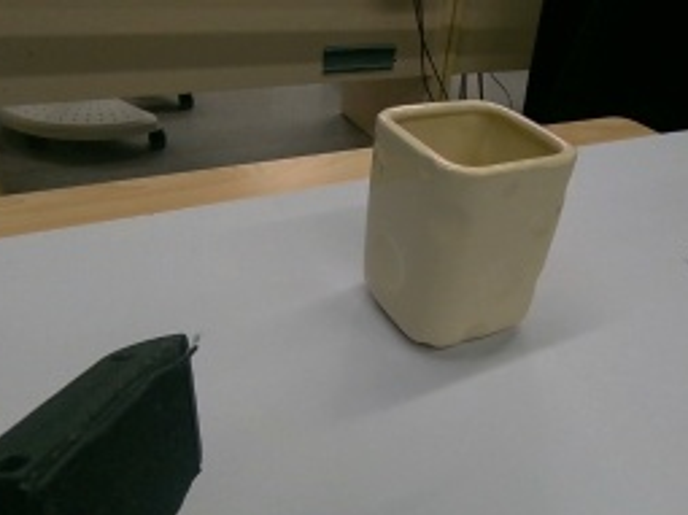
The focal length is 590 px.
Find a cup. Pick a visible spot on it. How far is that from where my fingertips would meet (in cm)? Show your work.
Where the fingertips would meet: pixel (456, 357), depth ≈ 11.2 cm
Cup: pixel (476, 268), depth ≈ 28.0 cm
Ahead = object depth - fingertip depth = 28.0 - 11.2 = 16.8 cm
Right of the fingertips ≈ 2.6 cm
Down from the fingertips ≈ -3.2 cm
Distance = √(ahead² + right² + down²) = √(16.8² + 2.6² + (-3.2)²) = 17.3 cm
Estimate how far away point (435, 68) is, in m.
1.638
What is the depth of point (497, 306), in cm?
31.0
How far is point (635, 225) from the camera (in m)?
0.464
